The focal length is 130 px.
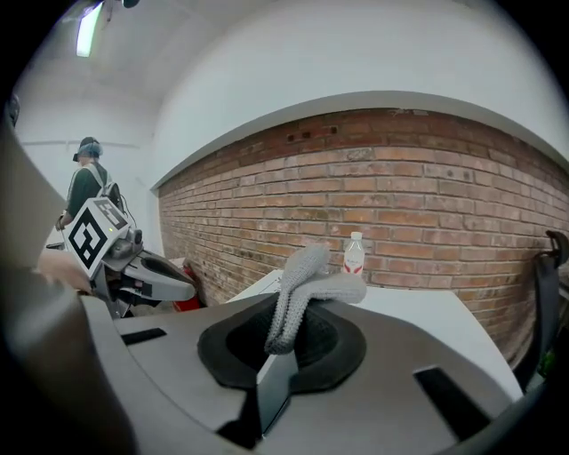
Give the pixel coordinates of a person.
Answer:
(86, 181)

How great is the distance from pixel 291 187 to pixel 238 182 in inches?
13.46

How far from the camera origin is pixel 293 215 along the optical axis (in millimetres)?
589

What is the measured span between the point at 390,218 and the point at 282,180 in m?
0.471

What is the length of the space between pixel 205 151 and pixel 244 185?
15.50 inches

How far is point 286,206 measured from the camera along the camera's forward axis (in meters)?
0.600

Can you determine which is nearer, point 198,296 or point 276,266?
point 276,266

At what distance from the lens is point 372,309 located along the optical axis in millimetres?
334

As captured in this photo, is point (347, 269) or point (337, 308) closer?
point (337, 308)

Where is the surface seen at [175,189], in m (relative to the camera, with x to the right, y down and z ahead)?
(-1.241, -0.420, 1.226)

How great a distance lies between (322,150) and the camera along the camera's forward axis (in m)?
0.496

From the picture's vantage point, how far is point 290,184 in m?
0.580

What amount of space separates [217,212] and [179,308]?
1041mm

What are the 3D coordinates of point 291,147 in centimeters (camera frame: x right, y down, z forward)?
(2.3, -36.1, 55.8)

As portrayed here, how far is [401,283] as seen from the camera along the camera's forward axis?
40.0 centimetres

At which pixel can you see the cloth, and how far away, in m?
[300,291], 0.083 m

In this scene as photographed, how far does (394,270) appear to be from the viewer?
0.413 meters

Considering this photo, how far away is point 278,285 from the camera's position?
17.55 inches
